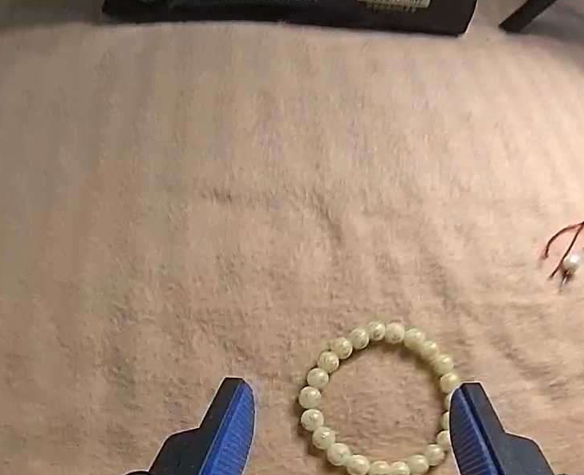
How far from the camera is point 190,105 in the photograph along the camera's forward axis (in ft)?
0.768

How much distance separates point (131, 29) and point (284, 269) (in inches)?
7.06

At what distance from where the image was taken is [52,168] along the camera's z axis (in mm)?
206

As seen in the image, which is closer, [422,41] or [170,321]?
[170,321]

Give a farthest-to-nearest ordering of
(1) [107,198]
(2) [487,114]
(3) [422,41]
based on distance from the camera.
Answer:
1. (3) [422,41]
2. (2) [487,114]
3. (1) [107,198]

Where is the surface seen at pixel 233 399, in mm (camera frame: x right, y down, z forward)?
(-14, 36, 106)

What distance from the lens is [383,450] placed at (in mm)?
159

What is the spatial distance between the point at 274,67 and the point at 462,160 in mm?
111

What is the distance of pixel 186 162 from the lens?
21.5 cm

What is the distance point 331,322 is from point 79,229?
0.363 feet

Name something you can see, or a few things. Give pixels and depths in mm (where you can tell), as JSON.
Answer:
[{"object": "bed", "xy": [45, 210], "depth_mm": 195}, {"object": "pale bead bracelet", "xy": [381, 403]}]

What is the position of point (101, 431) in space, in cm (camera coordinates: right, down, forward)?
(-6.8, 6.5, 15.2)

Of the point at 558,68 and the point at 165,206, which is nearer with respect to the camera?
the point at 165,206

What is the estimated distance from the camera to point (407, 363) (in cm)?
17.7

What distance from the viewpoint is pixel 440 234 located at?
0.209 metres

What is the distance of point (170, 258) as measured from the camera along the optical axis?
0.190 m

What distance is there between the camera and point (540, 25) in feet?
1.079

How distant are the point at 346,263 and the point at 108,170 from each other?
11.2 centimetres
